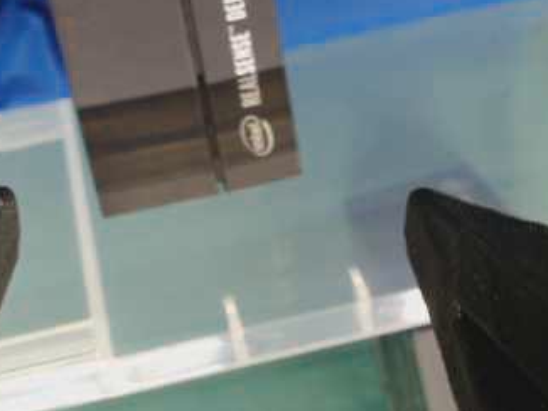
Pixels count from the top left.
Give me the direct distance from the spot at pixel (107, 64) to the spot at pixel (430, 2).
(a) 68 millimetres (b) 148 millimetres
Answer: (b) 148 millimetres
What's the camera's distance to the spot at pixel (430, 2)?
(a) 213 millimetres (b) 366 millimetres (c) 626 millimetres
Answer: (b) 366 millimetres
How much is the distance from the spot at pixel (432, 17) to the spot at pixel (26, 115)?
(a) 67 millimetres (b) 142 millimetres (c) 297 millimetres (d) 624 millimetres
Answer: (b) 142 millimetres
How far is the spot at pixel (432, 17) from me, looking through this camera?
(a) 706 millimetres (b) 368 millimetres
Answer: (b) 368 millimetres
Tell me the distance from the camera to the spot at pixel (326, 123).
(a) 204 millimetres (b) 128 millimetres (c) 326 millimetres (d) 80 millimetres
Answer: (c) 326 millimetres
